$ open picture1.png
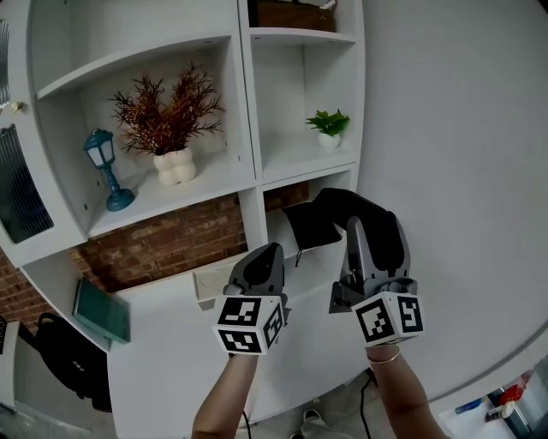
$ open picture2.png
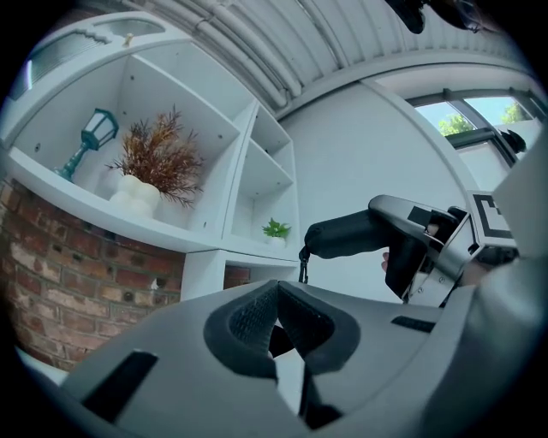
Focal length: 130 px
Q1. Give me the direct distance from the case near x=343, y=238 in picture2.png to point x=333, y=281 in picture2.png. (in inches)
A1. 16

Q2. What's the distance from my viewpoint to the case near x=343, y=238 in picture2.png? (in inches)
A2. 6

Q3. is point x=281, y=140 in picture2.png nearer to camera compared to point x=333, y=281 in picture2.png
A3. no

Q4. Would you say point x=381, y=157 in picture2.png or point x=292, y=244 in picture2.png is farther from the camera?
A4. point x=381, y=157 in picture2.png

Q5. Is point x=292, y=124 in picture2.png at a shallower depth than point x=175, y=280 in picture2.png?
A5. no

